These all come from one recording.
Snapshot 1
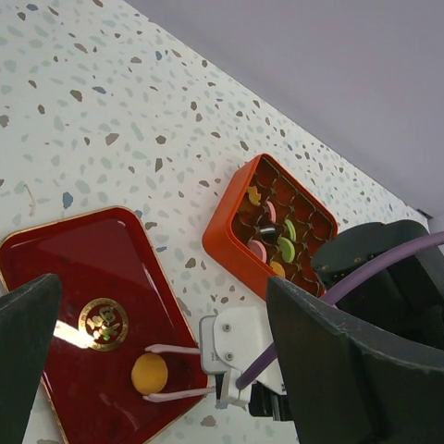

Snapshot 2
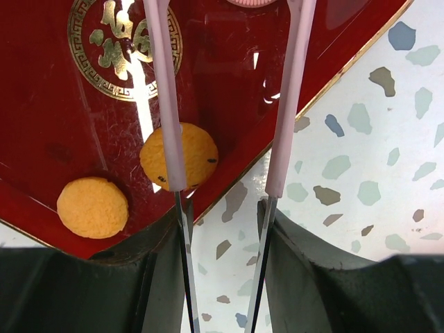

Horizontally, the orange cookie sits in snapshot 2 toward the left.
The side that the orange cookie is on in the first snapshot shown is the left.
